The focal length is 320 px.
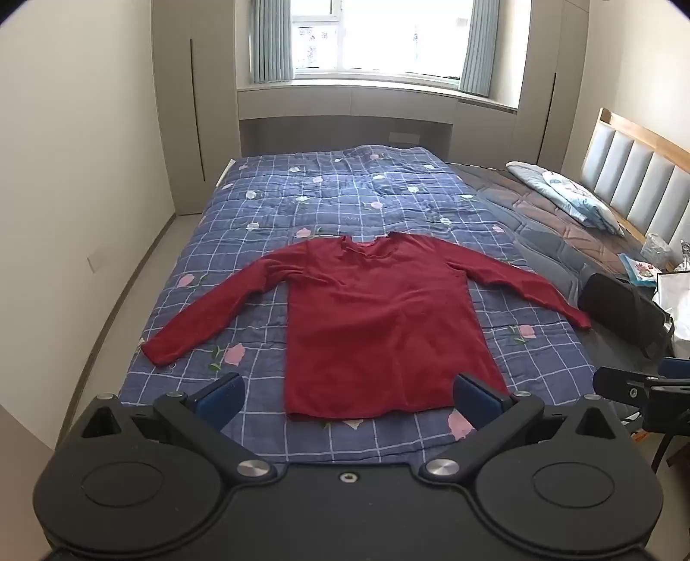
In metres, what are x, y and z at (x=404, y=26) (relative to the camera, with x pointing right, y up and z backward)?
(0.425, 2.136, -1.859)

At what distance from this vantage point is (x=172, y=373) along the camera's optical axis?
51.3 centimetres

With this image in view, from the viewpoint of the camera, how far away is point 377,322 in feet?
1.999

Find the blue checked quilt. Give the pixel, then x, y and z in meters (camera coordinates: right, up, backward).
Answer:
(345, 190), at (-0.019, 0.386, -1.121)

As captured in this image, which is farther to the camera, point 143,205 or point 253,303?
point 143,205

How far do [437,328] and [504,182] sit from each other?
46.06 inches

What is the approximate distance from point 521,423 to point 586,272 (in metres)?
0.911

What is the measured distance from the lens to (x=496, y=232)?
91.6cm

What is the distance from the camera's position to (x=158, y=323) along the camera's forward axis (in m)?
0.603

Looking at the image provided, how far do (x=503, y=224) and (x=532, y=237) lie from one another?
0.117 metres

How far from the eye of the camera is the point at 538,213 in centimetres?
116.9

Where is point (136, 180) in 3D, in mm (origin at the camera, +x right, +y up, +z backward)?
(-1202, 662, -1444)

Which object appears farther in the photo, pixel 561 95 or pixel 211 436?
pixel 561 95

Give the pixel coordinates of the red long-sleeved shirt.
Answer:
[380, 327]

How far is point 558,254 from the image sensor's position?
3.081 ft

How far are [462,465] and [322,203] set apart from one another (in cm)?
102.9

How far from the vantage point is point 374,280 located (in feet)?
2.358

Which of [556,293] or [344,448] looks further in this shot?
[556,293]

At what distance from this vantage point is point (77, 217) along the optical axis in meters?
0.977
